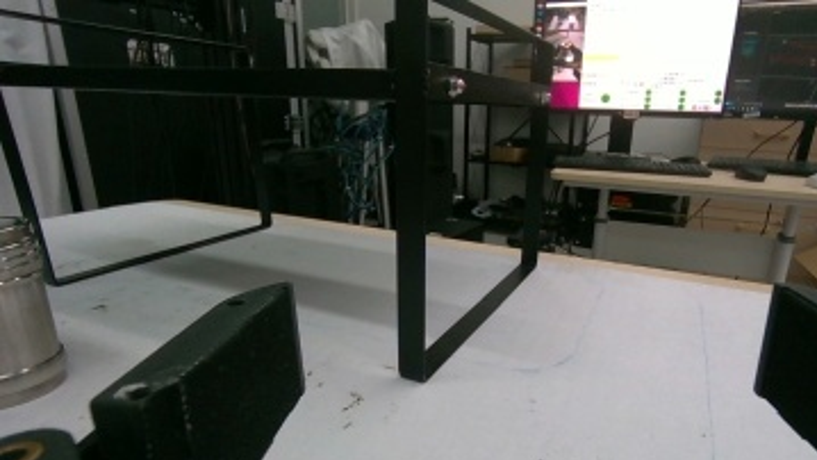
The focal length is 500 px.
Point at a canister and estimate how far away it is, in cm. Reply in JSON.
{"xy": [23, 308], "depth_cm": 22.1}
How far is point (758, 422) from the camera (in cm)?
22.7
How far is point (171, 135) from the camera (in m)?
1.797
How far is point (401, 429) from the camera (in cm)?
21.5
